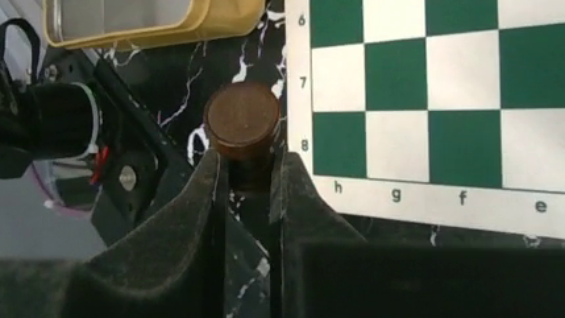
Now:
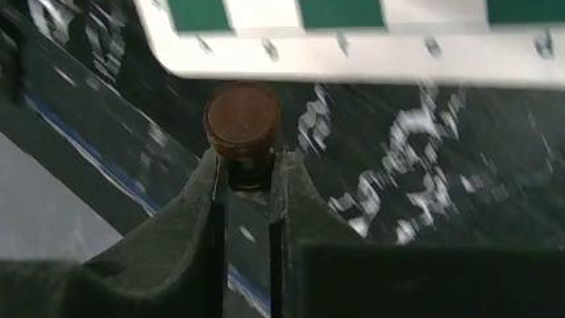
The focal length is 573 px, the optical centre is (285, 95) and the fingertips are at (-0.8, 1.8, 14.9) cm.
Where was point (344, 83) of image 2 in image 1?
[456, 228]
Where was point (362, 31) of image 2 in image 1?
[481, 189]
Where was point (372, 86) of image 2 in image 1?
[480, 233]
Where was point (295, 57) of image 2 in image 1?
[416, 201]
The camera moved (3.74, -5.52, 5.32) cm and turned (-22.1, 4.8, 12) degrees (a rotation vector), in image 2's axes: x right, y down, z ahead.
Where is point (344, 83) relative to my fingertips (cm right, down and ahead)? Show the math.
Same point in image 1: (456, 228)
Lens distortion: small
Without the rotation = (456, 228) rotated by (22.1, -4.8, -12) degrees = (404, -28)
Shift in y = -28 - 83 = -111 px
Pixels from centre = -28 - 95 = -123 px
Depth = (focal length × move down - pixels from centre × move ahead) / shift = (573 × (-5.52) - (-123) × 5.32) / (-111) = (-3162.96 - (-654.36)) / (-111) = -2508.6 / (-111) = 22.6 cm
Right of the camera = (x - centre x) × depth / focal length = (344 - 285) × 22.6 / 573 = 2.3 cm
Down from the camera = (y - centre y) × depth / focal length = (83 - 95) × 22.6 / 573 = -0.5 cm
Offset = (right, down, depth) - fingertips = (2.3, -0.5, 22.6) - (-0.8, 1.8, 14.9) = (3.1, -2.3, 7.7) cm
Between the fingers? no
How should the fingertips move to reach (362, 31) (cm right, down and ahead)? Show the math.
Same point in image 1: (481, 189)
Lens distortion: small
Without the rotation = (481, 189) rotated by (22.1, -4.8, -12) degrees = (424, -71)
Shift in y = -71 - 31 = -102 px
Pixels from centre = -71 - 95 = -166 px
Depth = (focal length × move down - pixels from centre × move ahead) / shift = (573 × (-5.52) - (-166) × 5.32) / (-102) = (-3162.96 - (-883.12)) / (-102) = -2279.84 / (-102) = 22.4 cm
Right of the camera = (x - centre x) × depth / focal length = (362 - 285) × 22.4 / 573 = 3.0 cm
Down from the camera = (y - centre y) × depth / focal length = (31 - 95) × 22.4 / 573 = -2.5 cm
Offset = (right, down, depth) - fingertips = (3.0, -2.5, 22.4) - (-0.8, 1.8, 14.9) = (3.8, -4.3, 7.5) cm
Between the fingers? no
